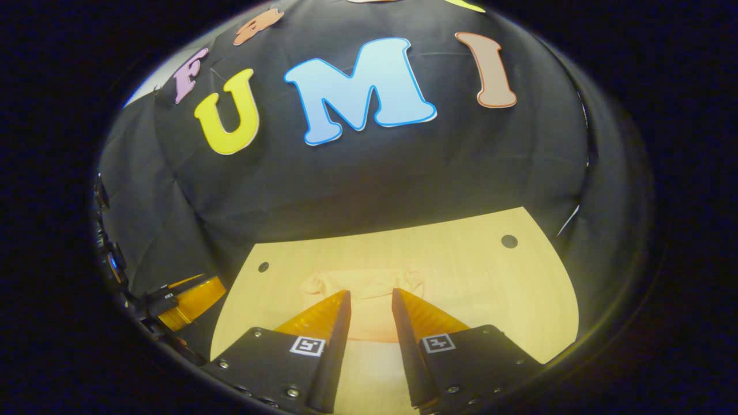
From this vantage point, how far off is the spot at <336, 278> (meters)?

0.532

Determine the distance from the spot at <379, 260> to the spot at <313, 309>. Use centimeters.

47.3

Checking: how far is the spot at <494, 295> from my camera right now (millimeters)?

354

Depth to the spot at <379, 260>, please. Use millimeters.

571

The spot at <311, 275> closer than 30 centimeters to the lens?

Nope.

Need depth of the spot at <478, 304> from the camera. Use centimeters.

35.2

